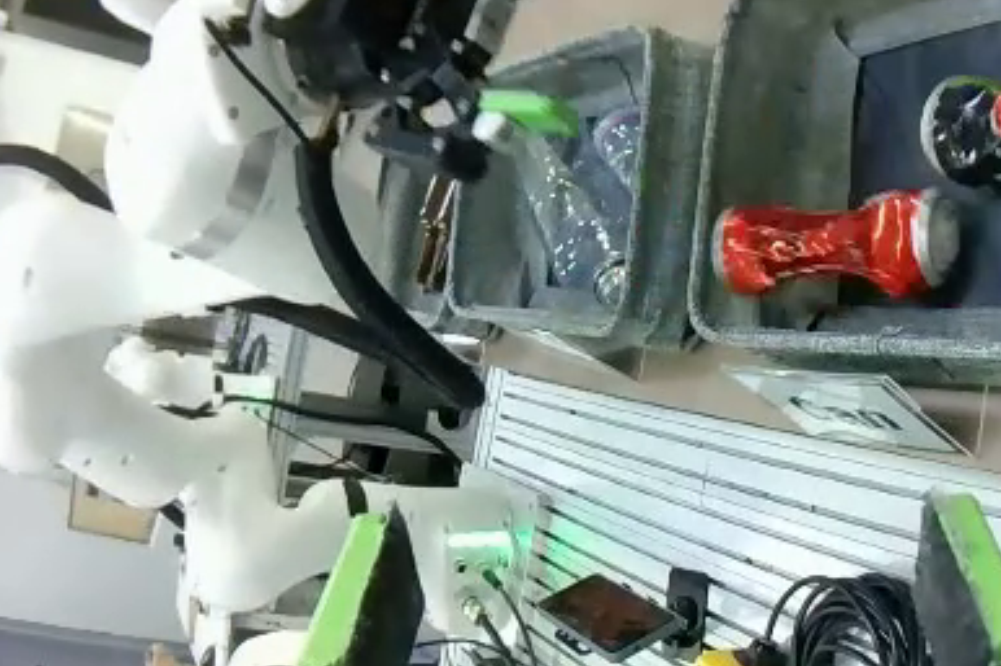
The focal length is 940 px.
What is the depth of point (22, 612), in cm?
493.3
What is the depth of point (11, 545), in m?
4.95
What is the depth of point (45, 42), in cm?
529.7
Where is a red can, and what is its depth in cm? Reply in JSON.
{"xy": [895, 242], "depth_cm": 46.4}
